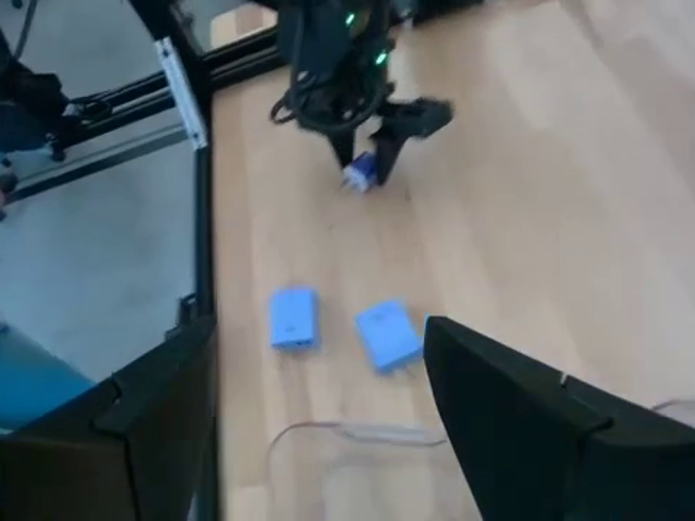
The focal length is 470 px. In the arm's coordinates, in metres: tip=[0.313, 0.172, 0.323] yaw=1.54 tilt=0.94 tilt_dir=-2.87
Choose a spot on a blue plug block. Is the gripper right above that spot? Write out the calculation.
Blue plug block: at (293, 303)
Spot straight below the gripper: (451, 474)
Offset right in the picture ≈ -0.124 m
Offset up in the picture ≈ 0.158 m
Picture right, in the arm's axes = (cos(yaw), sin(yaw)) = (cos(1.54), sin(1.54)) = (0.031, 1.000)
Picture up, in the arm's axes = (-sin(yaw), cos(yaw)) = (-1.000, 0.031)
Move = offset right × picture right + offset up × picture up = -0.124 × (0.031, 1.000) + 0.158 × (-1.000, 0.031) = (-0.162, -0.119) m
Goal = tip + move = (0.313, 0.172) + (-0.162, -0.119) = (0.151, 0.053) m
Length of the move = √((-0.162)² + (-0.119)²) = 0.201 m
Lined up (within 0.02 m)? 0.201 ≥ 0.02, so no
